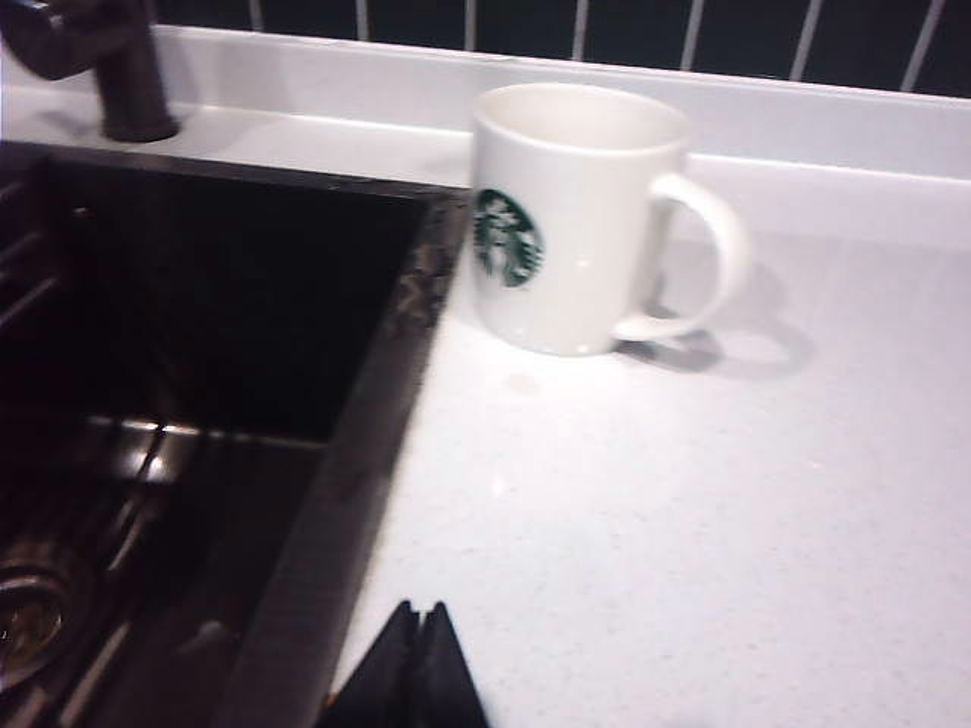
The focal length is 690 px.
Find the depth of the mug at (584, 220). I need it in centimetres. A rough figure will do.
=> 25 centimetres or so.
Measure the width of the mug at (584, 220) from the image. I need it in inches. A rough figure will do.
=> Somewhere near 4 inches.
